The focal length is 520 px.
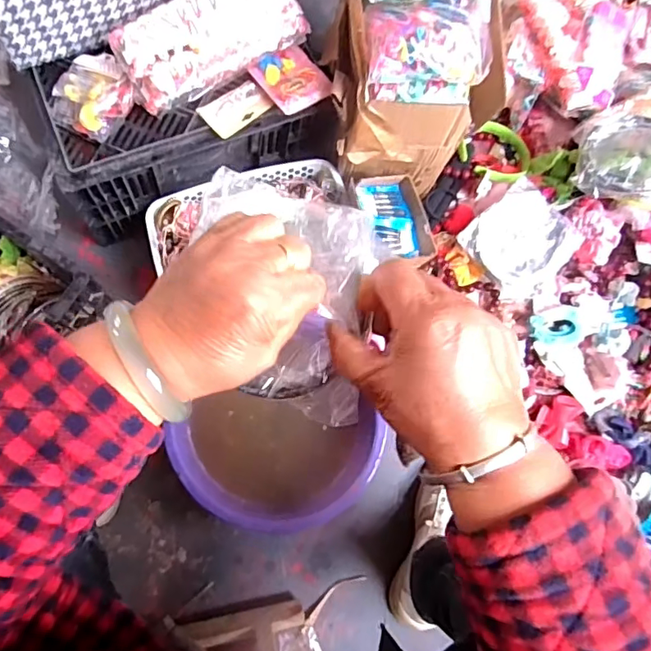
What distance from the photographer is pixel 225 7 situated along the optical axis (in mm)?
630

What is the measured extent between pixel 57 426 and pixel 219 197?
19.7cm

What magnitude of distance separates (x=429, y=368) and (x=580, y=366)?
25.46 inches

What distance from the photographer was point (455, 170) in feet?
2.861

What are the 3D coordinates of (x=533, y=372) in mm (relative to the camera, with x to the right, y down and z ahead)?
(308, 74, 825)

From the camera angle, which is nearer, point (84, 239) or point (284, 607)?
point (284, 607)

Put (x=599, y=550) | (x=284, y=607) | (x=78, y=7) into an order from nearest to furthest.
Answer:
(x=599, y=550) < (x=78, y=7) < (x=284, y=607)

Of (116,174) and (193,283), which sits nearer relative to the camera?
(193,283)

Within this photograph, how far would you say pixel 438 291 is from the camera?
286mm

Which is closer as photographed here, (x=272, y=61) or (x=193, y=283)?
(x=193, y=283)

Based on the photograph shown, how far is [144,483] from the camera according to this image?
0.722 m

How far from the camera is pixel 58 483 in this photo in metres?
0.231

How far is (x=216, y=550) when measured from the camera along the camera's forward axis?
72.3cm

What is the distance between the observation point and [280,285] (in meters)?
0.259

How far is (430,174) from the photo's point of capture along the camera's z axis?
30.74 inches

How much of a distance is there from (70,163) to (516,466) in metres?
0.638

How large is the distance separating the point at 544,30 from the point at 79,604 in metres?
1.018

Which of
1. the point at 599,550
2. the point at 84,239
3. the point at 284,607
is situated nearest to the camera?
the point at 599,550

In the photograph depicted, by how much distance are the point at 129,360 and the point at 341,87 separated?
1.732 feet

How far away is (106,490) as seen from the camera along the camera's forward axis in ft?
0.827

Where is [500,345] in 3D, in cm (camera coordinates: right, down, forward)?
(8.9, 1.1, 28.3)

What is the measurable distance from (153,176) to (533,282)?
0.594 m

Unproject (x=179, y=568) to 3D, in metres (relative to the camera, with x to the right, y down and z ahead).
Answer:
(-0.210, 0.348, 0.704)
